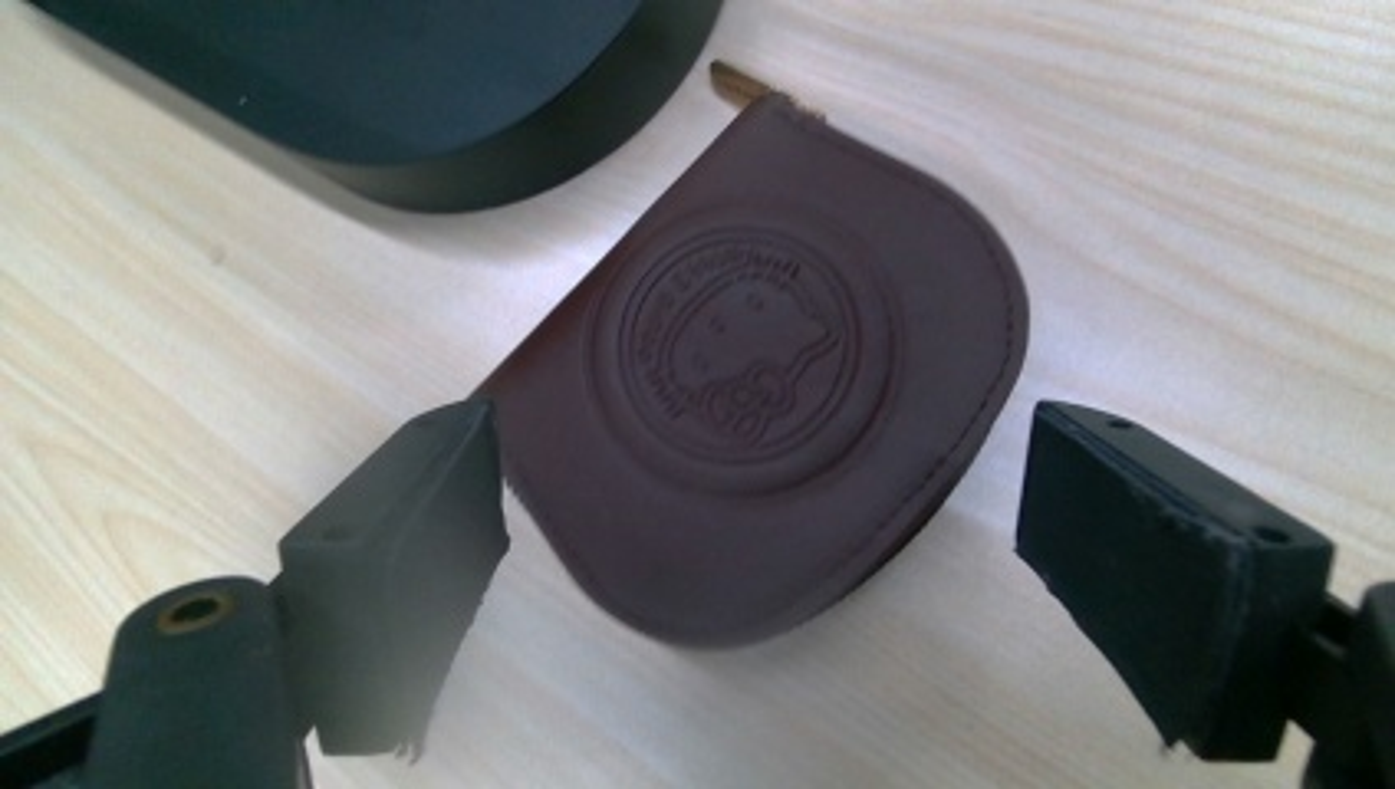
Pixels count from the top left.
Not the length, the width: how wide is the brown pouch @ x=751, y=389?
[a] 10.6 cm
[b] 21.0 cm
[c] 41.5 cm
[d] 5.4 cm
a
